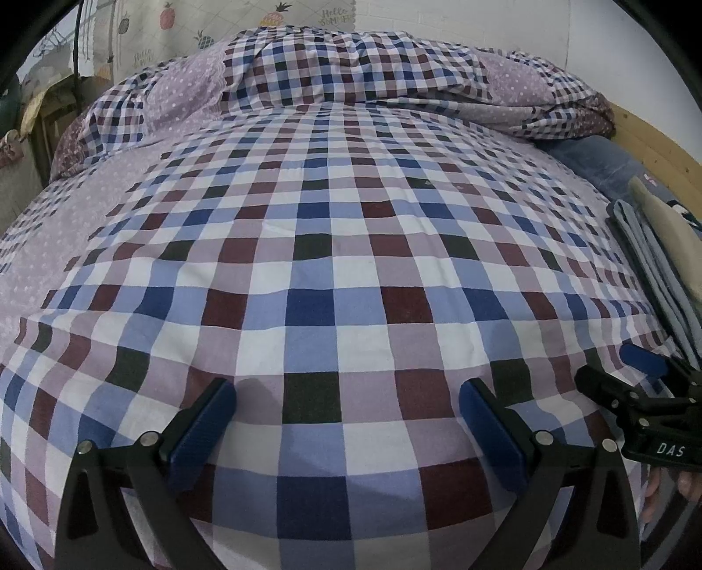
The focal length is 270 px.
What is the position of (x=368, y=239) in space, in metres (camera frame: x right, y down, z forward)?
(0.015, -0.042, 0.172)

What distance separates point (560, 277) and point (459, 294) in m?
0.116

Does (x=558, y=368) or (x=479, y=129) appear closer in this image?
(x=558, y=368)

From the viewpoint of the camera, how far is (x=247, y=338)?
0.125 metres

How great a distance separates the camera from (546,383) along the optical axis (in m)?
0.112

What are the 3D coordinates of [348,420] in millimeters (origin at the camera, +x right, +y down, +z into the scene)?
(1, 46, 100)

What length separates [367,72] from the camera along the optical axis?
43.2 cm

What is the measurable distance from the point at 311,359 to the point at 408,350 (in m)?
0.045

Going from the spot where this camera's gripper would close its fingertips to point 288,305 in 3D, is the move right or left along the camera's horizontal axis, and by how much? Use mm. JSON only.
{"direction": "left", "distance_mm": 30}

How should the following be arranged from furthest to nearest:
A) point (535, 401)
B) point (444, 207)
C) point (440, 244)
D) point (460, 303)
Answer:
point (444, 207), point (440, 244), point (460, 303), point (535, 401)

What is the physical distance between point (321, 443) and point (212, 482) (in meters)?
0.048

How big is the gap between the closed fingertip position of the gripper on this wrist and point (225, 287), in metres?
0.083

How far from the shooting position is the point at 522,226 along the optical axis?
20.7 cm

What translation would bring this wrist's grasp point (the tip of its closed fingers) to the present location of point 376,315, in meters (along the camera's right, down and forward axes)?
(0.016, -0.029, 0.003)

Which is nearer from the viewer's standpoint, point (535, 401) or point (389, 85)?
point (535, 401)

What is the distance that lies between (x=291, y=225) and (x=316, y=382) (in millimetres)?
119

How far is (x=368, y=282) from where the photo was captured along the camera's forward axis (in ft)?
0.482

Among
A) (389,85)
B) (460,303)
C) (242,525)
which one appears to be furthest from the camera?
(389,85)

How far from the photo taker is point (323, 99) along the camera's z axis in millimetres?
478

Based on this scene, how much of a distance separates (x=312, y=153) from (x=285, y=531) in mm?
333

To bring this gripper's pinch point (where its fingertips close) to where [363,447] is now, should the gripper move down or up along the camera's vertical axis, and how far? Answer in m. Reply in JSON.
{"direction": "down", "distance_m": 0.020}

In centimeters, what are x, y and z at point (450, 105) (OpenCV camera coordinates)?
(25.2, -47.6, 48.2)

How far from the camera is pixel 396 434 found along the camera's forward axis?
0.096 metres

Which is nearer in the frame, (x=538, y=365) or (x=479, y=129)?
(x=538, y=365)

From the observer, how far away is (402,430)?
97mm

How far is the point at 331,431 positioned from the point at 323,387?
2.0 centimetres

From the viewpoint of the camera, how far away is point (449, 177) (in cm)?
24.8
